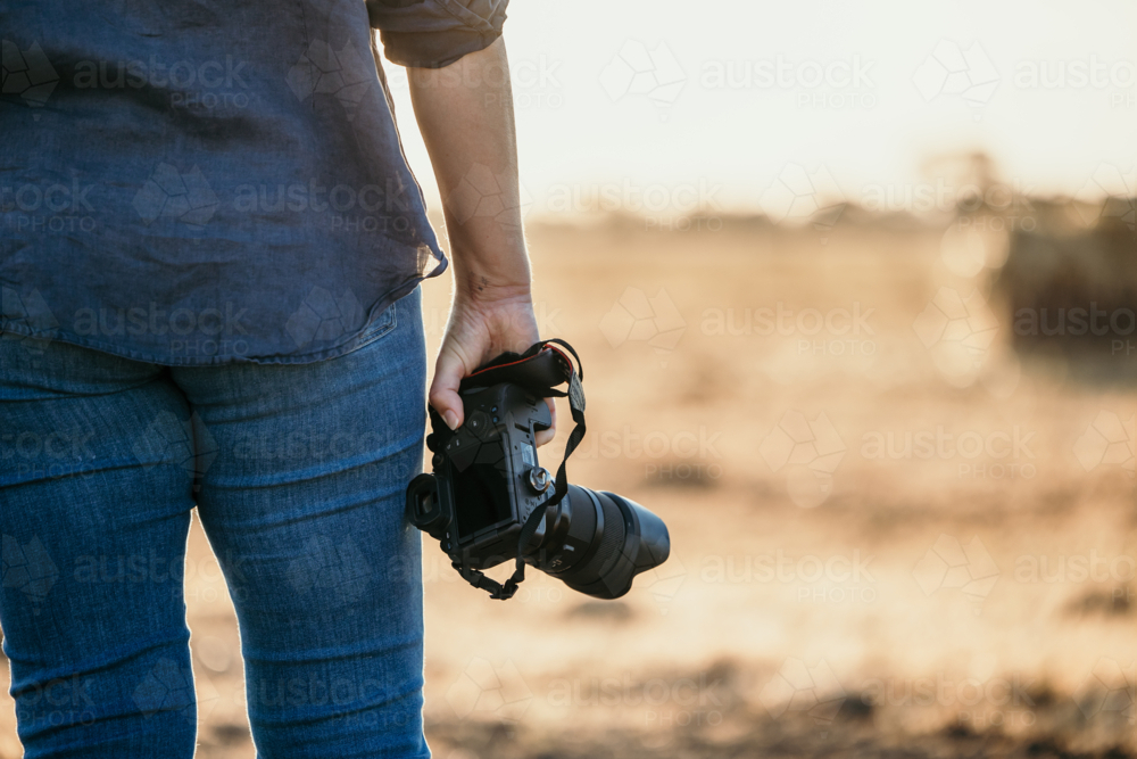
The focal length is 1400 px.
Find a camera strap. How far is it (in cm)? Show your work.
Position in the image: (542, 386)
Endpoints: (504, 600), (552, 338)
Size in pixels = √((552 - 504)² + (600 - 338)²) = 266 px
True size ≈ 16.6 cm
Distance from the camera = focal length · true size / size in pixels = 1400 · 16.6 / 266 = 87.4 cm
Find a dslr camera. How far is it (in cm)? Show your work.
Position in the image: (524, 493)
Endpoints: (461, 386), (613, 597)
Size in pixels = √((613 - 461)² + (597 - 386)²) = 260 px
True size ≈ 16.3 cm
Distance from the camera = focal length · true size / size in pixels = 1400 · 16.3 / 260 = 87.8 cm
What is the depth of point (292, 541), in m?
0.767
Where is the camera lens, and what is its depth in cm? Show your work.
Position in the image: (602, 543)
Endpoints: (541, 545), (670, 539)
Size in pixels = √((670 - 541)² + (545 - 539)²) = 129 px
True size ≈ 8.9 cm
Distance from the camera = focal length · true size / size in pixels = 1400 · 8.9 / 129 = 96.6 cm
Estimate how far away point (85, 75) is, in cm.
71.8
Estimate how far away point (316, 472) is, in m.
0.762
